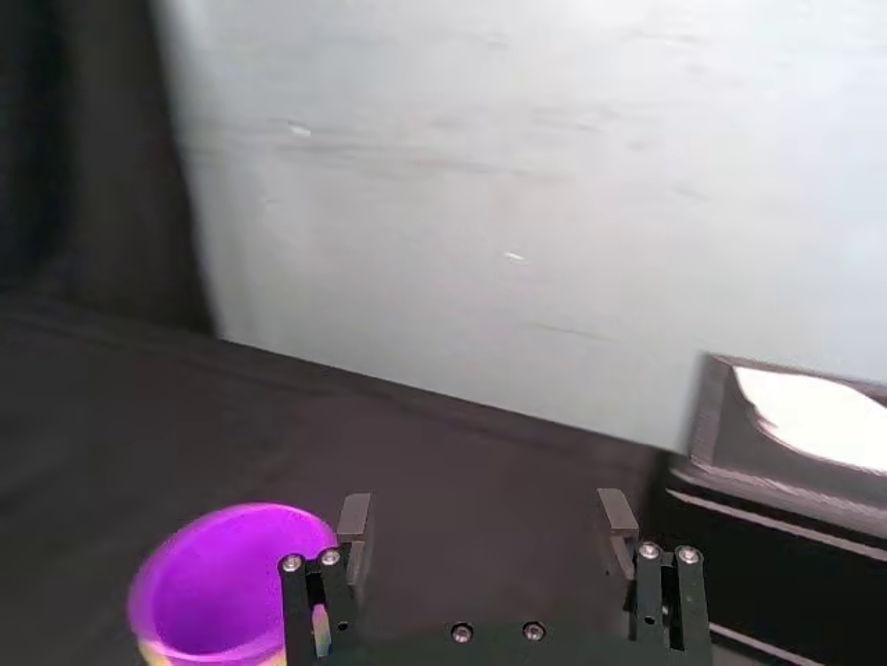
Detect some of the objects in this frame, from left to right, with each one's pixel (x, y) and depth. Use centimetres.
- purple cup: [211, 593], 21.0 cm
- black box: [793, 543], 22.4 cm

